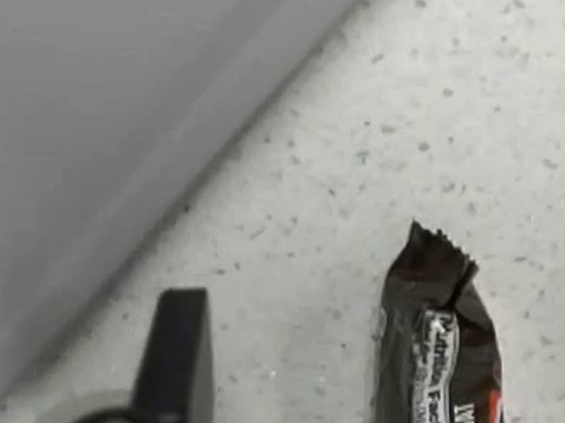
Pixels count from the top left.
Operator: Compute the depth of the bar at (438, 405) in camera coordinates. In mm, please.
Robot: 245 millimeters
Operator: From this vantage point, how far off is the spot at pixel (451, 197)? In mm, please.
Robot: 256 millimeters
Operator: From the camera, how far is the spot at pixel (366, 273)? In mm, please.
Robot: 264 millimeters
